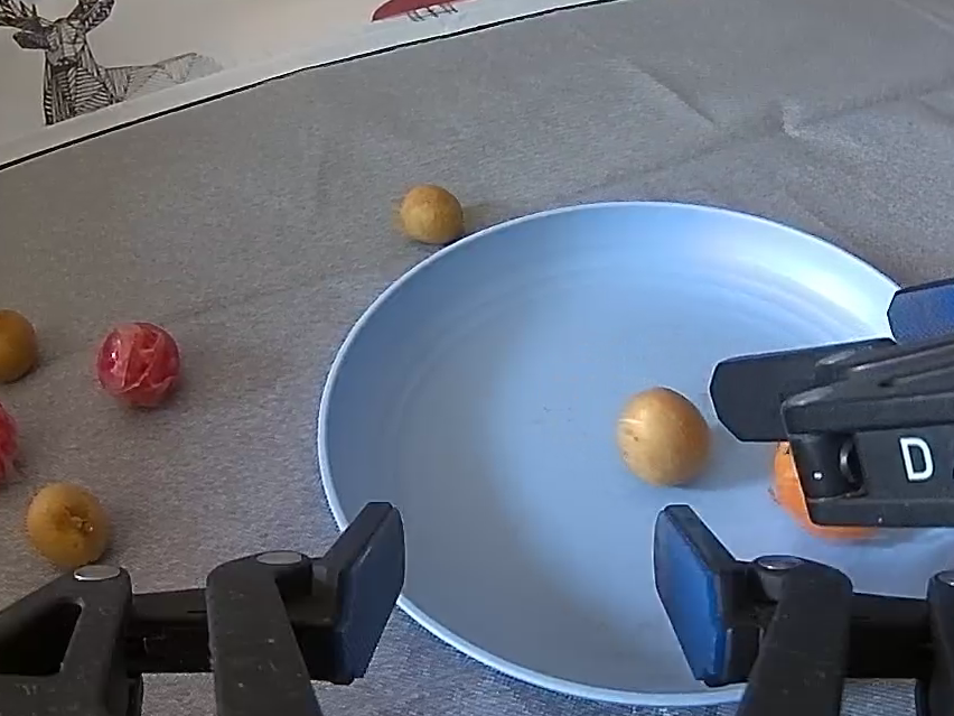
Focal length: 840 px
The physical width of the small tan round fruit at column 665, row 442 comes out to 1 in.
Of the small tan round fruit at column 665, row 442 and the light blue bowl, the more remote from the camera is the light blue bowl.
